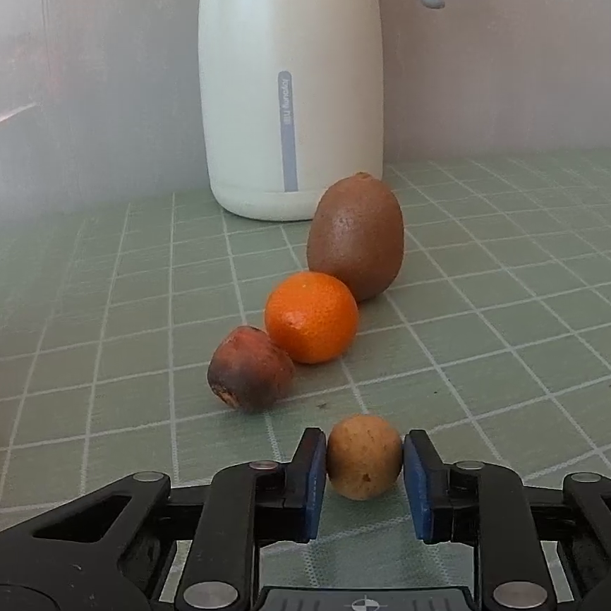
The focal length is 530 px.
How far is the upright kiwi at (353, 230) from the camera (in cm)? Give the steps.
Real span ≈ 4.8 cm
Endpoints: (317, 206), (401, 262)
Apparent span = sqrt((401 - 317)^2 + (262 - 206)^2) = 101 px
Distance from the camera = focal length * real span / apparent span = 530 * 4.8 / 101 = 25.2 cm
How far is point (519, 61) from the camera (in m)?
0.45
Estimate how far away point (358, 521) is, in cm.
15.6
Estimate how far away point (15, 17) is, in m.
0.31
